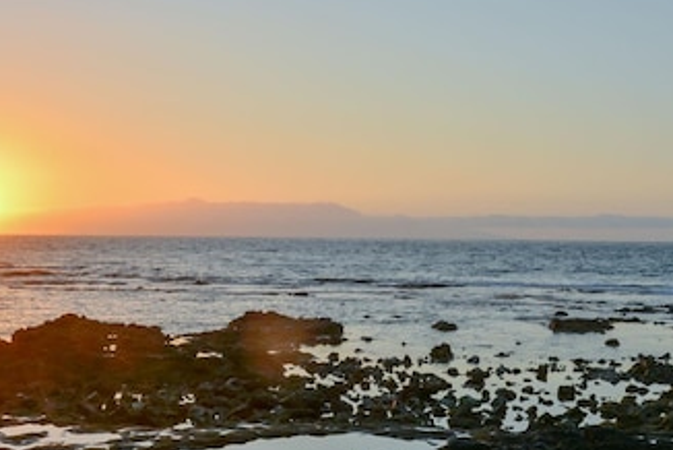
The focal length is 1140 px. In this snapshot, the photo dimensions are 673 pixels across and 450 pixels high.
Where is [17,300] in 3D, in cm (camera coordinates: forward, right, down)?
(7068, -1989, 470)

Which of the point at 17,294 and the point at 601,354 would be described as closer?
the point at 601,354

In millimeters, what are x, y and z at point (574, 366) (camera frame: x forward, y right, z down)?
(33450, 6980, 4149)

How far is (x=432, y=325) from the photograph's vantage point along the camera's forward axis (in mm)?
49775

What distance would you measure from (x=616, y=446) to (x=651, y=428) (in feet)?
16.1

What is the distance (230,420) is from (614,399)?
955 cm

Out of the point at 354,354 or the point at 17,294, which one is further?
the point at 17,294

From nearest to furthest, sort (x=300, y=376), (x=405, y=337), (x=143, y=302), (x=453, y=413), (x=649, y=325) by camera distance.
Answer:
(x=453, y=413) → (x=300, y=376) → (x=405, y=337) → (x=649, y=325) → (x=143, y=302)

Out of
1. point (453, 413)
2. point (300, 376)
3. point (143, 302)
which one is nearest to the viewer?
point (453, 413)

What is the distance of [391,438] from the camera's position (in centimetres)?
2056

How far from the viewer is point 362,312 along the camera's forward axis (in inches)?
2352

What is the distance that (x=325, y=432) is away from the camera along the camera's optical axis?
21.1m

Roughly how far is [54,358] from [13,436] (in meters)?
12.3

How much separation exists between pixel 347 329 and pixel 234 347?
1078cm

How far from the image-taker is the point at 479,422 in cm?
2254

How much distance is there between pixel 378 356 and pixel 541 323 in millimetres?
17080

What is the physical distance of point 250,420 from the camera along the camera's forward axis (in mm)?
22666

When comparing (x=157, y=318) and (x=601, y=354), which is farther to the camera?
(x=157, y=318)

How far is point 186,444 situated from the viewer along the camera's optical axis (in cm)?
1956

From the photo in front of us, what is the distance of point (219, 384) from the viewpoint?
1092 inches

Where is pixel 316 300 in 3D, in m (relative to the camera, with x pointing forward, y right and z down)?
(71.42, -1.23, 4.73)

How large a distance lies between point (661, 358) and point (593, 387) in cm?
856

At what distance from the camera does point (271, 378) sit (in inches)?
1172
